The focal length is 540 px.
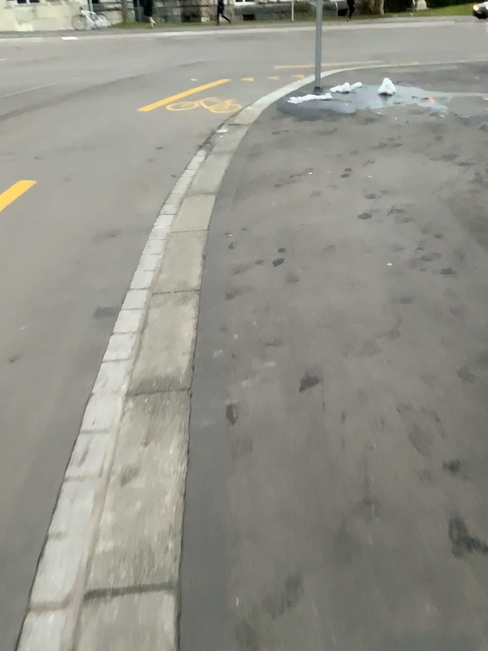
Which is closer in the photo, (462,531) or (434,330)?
(462,531)

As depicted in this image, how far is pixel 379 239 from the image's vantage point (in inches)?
126

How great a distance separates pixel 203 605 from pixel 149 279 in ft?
6.17

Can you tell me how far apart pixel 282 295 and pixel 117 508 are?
1.37 meters

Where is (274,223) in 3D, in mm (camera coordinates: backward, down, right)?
(-3469, -612, 204)

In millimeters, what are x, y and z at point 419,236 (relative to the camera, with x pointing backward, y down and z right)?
(-3209, -490, 1055)

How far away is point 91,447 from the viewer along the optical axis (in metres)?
1.89

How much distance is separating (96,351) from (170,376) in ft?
1.44

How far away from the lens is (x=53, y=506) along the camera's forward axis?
65.9 inches

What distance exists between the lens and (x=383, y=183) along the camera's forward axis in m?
4.07

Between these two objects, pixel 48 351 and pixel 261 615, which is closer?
pixel 261 615

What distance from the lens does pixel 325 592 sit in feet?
4.45

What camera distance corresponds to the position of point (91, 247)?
11.0ft

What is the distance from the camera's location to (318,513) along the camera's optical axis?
1560 millimetres

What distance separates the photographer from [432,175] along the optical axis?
13.8 feet

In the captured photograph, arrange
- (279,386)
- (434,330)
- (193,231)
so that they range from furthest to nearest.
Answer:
(193,231), (434,330), (279,386)

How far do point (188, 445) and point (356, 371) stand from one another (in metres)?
0.73

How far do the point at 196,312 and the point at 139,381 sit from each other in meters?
0.53

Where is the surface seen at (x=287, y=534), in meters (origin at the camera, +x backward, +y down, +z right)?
(-1.51, 0.61, 0.12)

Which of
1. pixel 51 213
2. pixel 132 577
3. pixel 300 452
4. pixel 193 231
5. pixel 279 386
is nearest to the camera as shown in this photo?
pixel 132 577

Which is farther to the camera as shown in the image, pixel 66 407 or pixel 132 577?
pixel 66 407

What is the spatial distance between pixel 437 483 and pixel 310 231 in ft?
6.56

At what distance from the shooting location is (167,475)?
67.8 inches
